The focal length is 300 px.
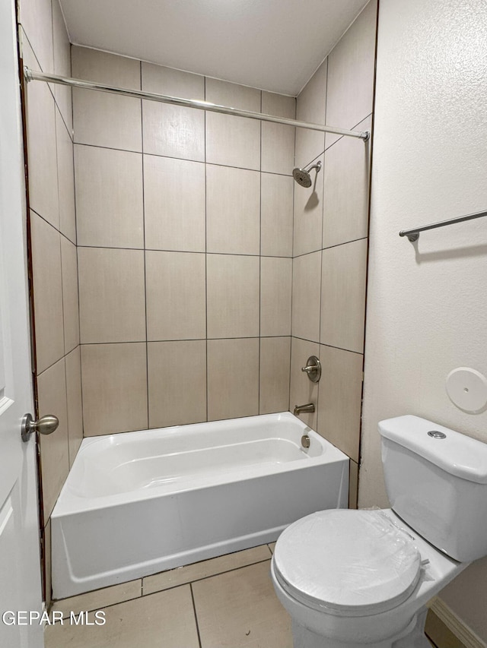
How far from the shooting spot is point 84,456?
1597 mm

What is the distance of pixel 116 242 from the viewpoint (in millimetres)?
1716

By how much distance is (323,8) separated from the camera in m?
1.37

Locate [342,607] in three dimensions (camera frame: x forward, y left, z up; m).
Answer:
(0.76, -0.25, -0.71)

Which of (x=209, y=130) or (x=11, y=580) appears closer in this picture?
(x=11, y=580)

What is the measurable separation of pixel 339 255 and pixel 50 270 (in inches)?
52.8

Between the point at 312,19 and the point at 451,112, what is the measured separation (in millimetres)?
913

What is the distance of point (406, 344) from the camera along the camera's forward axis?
1.22m

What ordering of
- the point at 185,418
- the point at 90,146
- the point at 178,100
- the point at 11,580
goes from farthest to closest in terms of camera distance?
the point at 185,418
the point at 90,146
the point at 178,100
the point at 11,580

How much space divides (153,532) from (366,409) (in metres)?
1.10

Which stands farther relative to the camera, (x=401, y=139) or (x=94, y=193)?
(x=94, y=193)

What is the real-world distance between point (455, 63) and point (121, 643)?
2.27 meters

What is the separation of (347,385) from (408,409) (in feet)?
1.20

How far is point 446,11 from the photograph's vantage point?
1023 millimetres

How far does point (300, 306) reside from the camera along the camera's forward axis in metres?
1.99

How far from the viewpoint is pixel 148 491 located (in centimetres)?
132

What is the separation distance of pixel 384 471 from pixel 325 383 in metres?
0.65

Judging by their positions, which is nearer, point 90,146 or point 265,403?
point 90,146

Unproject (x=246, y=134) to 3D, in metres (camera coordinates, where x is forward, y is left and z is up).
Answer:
(1.91, -0.02, 1.19)

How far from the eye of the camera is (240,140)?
1.90 m

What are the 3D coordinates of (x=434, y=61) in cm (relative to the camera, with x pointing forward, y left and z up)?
(108, -68, 93)

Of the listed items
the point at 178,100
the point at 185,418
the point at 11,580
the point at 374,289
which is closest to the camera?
the point at 11,580

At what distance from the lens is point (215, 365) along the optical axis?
77.8 inches
